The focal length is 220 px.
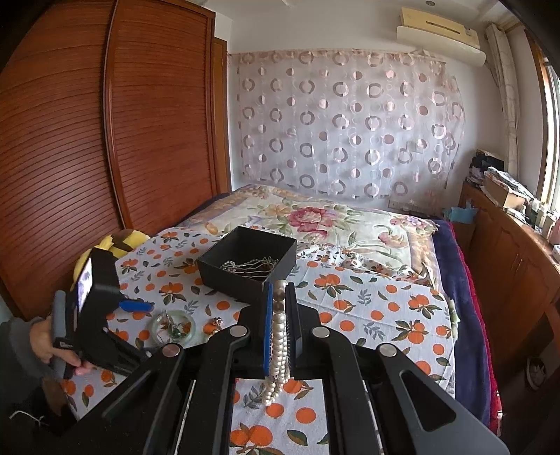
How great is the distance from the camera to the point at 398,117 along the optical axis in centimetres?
148.5

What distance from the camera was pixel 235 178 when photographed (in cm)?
243.9

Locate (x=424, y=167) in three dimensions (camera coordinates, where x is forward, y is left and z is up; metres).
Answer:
(1.572, -1.329, 0.626)

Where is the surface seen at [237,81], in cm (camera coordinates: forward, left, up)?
(185.1, 44.6, 167.0)

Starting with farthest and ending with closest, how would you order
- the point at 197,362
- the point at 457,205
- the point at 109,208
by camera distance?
the point at 457,205, the point at 109,208, the point at 197,362

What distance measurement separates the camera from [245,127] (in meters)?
2.10

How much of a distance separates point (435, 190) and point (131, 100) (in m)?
2.35

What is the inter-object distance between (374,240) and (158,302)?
0.96 meters

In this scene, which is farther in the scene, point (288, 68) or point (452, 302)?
point (288, 68)

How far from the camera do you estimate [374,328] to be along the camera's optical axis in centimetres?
27.1

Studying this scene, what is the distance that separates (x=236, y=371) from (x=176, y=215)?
1.24 meters

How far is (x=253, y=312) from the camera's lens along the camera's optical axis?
0.09 m

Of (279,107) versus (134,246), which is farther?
(279,107)

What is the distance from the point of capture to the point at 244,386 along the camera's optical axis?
0.676 ft

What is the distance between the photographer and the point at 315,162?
2.02 metres

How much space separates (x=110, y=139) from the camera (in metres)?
0.64

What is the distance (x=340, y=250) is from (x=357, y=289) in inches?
22.63
